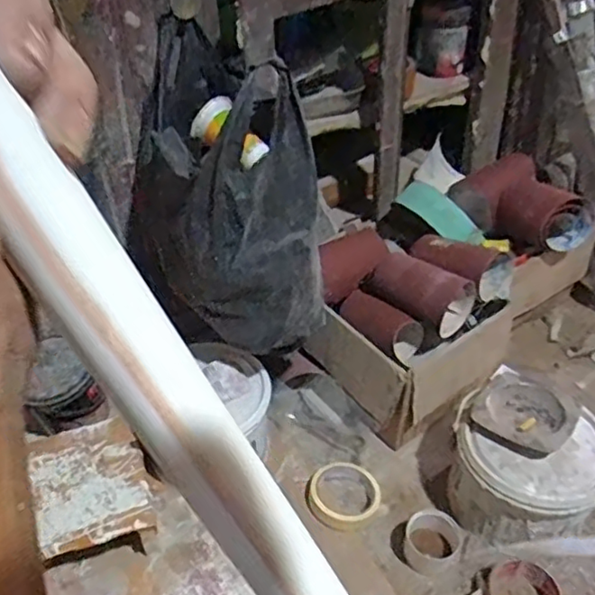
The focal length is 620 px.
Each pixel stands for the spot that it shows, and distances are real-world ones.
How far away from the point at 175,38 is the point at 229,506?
758 mm

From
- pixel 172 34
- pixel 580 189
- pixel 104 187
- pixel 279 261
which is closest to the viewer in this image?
pixel 279 261

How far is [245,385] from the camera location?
32.76 inches

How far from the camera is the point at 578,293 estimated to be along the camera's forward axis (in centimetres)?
119.2

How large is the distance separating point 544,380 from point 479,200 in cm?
32.1

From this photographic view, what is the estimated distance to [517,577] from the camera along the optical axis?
779mm

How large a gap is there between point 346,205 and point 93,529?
0.748 m

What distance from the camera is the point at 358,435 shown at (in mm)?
941

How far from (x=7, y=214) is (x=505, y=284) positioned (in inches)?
34.24

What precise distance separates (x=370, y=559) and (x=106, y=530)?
1.109 ft

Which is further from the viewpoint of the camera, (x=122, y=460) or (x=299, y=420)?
(x=299, y=420)

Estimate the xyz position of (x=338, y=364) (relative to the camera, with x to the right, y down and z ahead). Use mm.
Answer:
(60, 100, 913)

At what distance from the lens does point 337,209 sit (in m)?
1.159

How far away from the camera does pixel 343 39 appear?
1.104 metres

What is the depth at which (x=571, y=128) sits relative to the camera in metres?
1.073

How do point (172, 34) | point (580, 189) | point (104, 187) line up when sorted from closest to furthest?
point (172, 34)
point (104, 187)
point (580, 189)

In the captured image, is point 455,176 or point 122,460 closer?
point 122,460

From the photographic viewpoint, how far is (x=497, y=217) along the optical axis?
1.084 m

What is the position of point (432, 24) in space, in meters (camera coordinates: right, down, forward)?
(0.233, -0.474, 1.127)

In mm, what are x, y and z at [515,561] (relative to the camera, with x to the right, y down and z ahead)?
(277, 337, 790)

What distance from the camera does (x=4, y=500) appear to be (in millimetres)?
120

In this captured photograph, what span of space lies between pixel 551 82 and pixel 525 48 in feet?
0.238

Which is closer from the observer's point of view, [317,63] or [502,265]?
[502,265]
